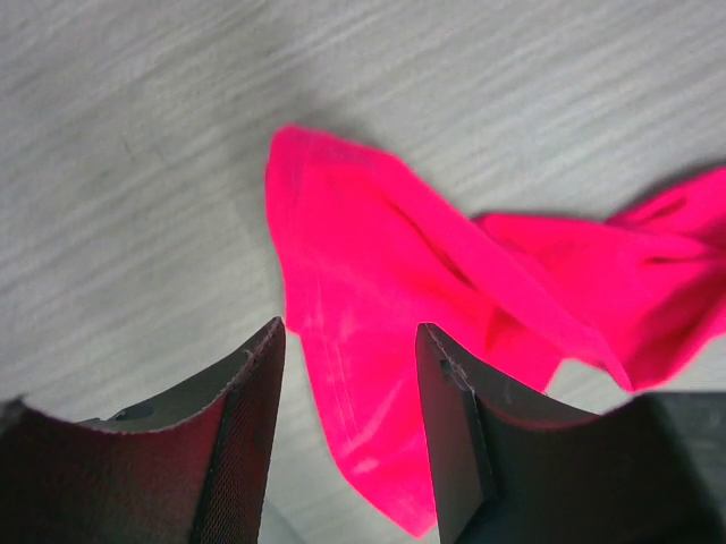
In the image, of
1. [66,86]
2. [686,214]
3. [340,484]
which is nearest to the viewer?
[66,86]

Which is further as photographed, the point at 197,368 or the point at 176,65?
the point at 197,368

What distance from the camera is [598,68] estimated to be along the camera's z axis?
0.763ft

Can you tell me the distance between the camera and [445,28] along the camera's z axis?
0.726 feet

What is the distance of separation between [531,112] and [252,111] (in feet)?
0.485

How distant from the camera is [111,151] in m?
0.230

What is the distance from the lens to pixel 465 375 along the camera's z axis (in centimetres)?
9.6

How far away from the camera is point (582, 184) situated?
25.3cm

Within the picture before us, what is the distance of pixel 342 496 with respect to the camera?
0.319m

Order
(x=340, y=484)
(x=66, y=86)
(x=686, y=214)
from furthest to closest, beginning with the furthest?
(x=340, y=484) → (x=686, y=214) → (x=66, y=86)

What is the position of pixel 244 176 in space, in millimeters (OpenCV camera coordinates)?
(-64, -53, 239)

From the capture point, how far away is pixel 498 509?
68mm

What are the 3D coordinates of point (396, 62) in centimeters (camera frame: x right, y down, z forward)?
(1.6, -10.8, 22.5)

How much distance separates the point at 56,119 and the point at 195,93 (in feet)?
0.236

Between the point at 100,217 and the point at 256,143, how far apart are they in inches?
3.75

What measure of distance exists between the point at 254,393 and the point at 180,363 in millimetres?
196

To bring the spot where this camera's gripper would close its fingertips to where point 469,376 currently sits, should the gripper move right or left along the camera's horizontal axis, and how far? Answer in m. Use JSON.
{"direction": "right", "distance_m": 0.026}

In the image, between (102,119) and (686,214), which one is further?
(686,214)

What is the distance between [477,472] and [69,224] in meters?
0.251

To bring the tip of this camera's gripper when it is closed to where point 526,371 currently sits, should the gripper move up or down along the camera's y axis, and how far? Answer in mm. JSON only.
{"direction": "down", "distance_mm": 42}

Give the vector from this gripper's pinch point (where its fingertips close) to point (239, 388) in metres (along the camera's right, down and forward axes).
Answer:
(-0.022, 0.005, -0.059)

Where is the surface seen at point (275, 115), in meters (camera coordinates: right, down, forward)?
(-0.046, -0.083, 0.230)

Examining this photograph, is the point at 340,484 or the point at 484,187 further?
the point at 340,484

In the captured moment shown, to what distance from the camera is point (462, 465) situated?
0.088 m

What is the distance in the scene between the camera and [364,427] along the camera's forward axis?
0.959 ft

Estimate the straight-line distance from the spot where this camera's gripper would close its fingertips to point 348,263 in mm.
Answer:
84
